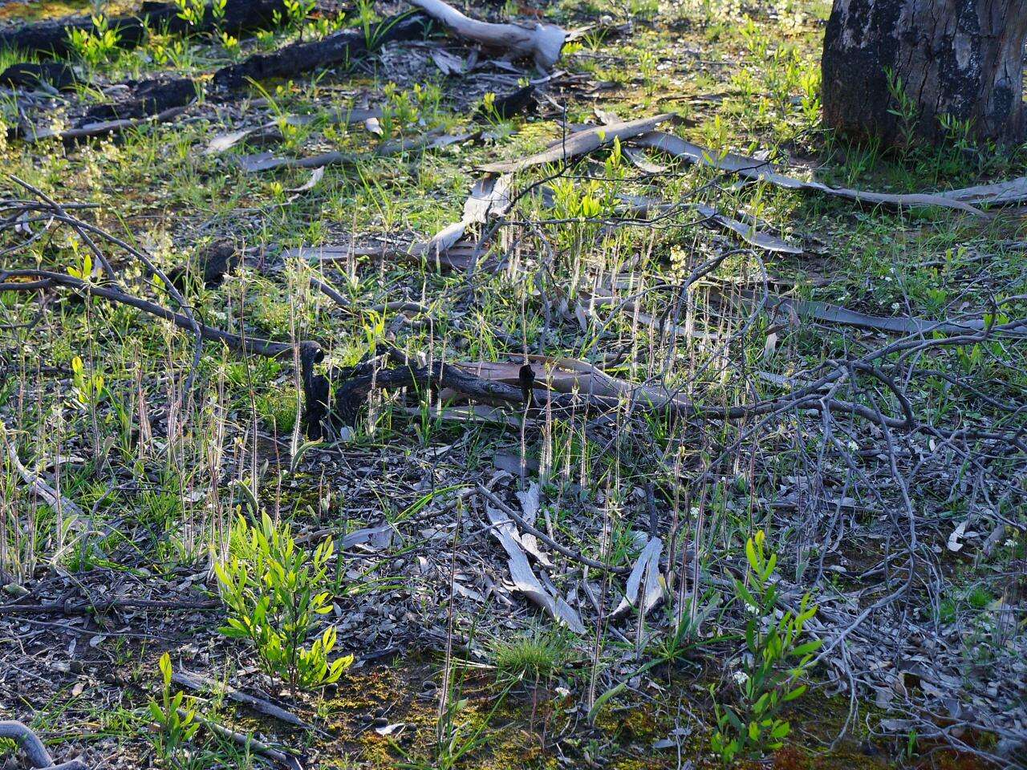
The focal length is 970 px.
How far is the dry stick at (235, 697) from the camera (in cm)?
275.6
